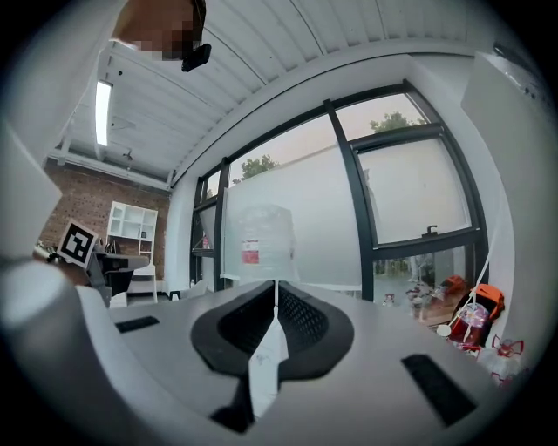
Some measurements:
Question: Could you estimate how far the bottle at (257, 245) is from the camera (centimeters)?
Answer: Roughly 52.6cm.

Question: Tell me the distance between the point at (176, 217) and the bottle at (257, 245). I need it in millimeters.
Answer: About 2498mm apart.

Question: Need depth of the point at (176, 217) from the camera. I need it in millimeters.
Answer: 2152mm, roughly.

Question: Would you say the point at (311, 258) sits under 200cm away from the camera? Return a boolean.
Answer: true

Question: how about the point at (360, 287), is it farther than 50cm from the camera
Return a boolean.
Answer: true

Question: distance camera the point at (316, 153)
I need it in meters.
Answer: Roughly 1.156m.

